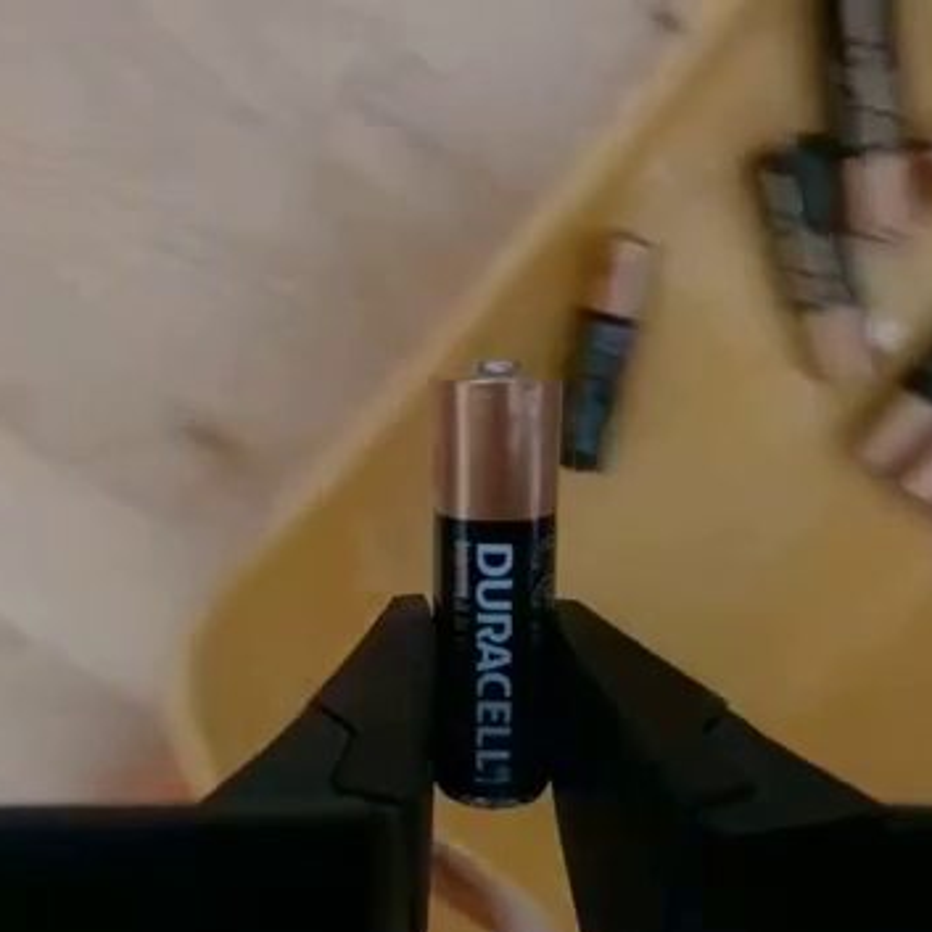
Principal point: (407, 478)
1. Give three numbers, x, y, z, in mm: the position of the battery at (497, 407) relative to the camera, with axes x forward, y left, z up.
(88, -9, 7)
